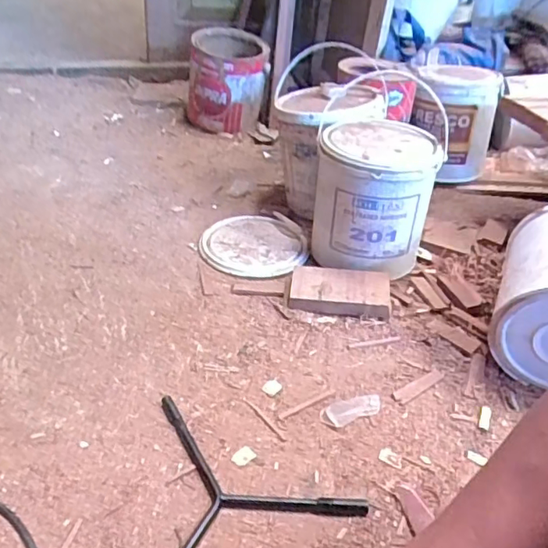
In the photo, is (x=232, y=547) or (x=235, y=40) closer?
(x=232, y=547)

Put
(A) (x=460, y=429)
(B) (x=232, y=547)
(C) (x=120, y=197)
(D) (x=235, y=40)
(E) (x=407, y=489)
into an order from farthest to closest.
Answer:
(D) (x=235, y=40) → (C) (x=120, y=197) → (A) (x=460, y=429) → (E) (x=407, y=489) → (B) (x=232, y=547)

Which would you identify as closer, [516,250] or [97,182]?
[516,250]

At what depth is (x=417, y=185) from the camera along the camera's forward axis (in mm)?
782

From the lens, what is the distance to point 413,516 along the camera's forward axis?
0.549 metres

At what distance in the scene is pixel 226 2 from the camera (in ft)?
5.372

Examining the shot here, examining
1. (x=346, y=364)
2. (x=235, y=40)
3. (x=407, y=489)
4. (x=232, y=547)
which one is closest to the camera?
(x=232, y=547)

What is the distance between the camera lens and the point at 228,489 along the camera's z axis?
55.9 cm

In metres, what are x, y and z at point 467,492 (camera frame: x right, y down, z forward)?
(0.118, 0.132, 0.336)

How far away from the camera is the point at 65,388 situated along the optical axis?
663 mm

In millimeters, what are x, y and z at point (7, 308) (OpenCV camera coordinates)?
(-374, 49, 777)

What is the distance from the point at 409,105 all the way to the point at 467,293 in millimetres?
454

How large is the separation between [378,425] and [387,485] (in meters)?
0.082

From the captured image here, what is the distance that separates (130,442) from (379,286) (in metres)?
0.417

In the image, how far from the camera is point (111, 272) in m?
0.862

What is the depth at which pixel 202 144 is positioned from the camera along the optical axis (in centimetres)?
132.5

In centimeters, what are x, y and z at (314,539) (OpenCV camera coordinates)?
(3.9, 25.1, 52.6)

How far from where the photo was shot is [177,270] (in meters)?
0.878

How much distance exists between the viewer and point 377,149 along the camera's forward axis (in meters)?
0.783

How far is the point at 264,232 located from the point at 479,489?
2.251 ft

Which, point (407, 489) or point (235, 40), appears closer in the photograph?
point (407, 489)

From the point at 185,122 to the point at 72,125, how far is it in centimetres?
27.8

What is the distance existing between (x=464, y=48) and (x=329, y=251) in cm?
78.3
